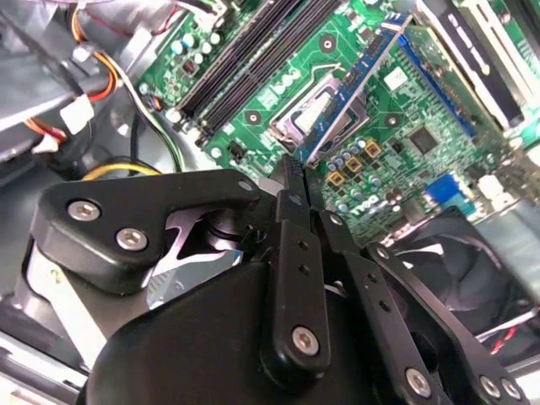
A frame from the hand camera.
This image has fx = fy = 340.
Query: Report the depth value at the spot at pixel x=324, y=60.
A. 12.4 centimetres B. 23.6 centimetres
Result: B
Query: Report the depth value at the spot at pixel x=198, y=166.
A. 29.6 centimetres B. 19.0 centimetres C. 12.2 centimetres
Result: A
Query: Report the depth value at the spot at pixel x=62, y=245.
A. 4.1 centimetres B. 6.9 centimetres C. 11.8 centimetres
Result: B
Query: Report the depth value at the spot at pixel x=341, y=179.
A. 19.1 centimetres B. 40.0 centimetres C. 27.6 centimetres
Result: C
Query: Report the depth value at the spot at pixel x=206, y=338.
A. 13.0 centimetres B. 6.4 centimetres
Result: B
